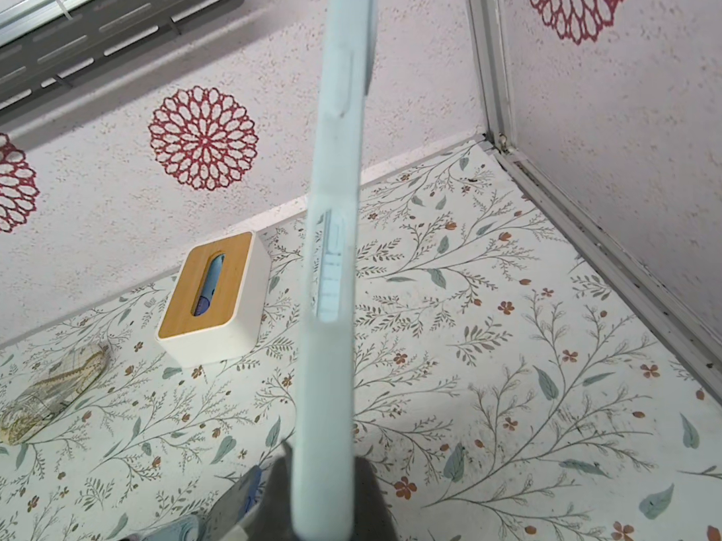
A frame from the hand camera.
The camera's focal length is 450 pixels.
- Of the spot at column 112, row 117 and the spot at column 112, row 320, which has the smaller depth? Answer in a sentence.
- The spot at column 112, row 117 is closer to the camera.
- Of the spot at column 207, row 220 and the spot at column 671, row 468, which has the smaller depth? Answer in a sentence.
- The spot at column 671, row 468 is closer to the camera.
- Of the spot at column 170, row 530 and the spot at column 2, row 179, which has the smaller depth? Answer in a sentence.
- The spot at column 170, row 530 is closer to the camera.
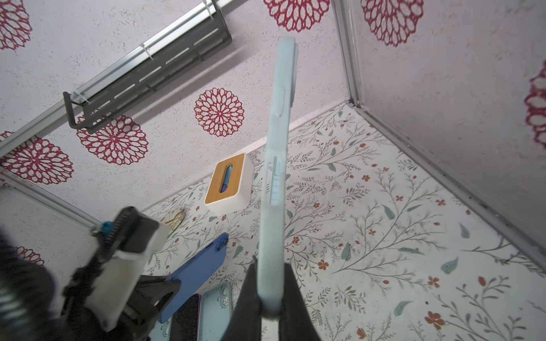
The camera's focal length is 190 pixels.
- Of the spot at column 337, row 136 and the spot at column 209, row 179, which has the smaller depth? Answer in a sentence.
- The spot at column 337, row 136 is closer to the camera.
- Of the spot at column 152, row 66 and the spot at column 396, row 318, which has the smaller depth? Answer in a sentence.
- The spot at column 396, row 318 is closer to the camera.
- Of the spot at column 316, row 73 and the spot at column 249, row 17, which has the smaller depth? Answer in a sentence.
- The spot at column 249, row 17 is closer to the camera.
